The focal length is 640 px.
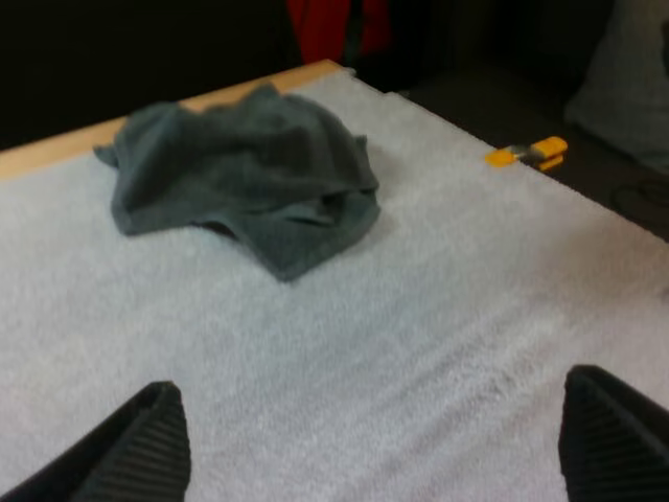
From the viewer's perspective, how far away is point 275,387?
0.493 meters

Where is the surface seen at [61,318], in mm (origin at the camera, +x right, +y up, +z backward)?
(-234, -45, -523)

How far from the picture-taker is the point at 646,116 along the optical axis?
1299mm

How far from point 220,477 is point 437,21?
1.293 metres

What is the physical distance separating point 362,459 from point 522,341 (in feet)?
0.625

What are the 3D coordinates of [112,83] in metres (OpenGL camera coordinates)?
(-0.405, 0.308, -1.101)

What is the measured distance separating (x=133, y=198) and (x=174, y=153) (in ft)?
0.190

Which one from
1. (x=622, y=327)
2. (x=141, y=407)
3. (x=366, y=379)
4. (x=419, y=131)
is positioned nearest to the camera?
(x=141, y=407)

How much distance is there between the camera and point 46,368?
0.483 meters

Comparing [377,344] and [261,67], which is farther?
[261,67]

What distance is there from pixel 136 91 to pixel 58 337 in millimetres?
750

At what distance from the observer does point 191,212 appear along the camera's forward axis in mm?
619

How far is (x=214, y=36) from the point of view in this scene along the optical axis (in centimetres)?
121.9

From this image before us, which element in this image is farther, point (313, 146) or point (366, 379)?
point (313, 146)

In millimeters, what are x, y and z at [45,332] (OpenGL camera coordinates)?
(-241, -55, -510)

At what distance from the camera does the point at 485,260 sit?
0.638 m

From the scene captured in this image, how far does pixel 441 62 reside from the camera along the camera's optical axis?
152.1 cm

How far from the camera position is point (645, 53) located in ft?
4.110

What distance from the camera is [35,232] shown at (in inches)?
23.51

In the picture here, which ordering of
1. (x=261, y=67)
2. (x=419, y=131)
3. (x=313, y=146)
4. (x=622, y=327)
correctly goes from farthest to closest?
(x=261, y=67)
(x=419, y=131)
(x=313, y=146)
(x=622, y=327)

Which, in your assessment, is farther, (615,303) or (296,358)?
(615,303)

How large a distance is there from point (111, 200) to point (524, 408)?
43.8cm

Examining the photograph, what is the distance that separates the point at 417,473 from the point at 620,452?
38.9 centimetres
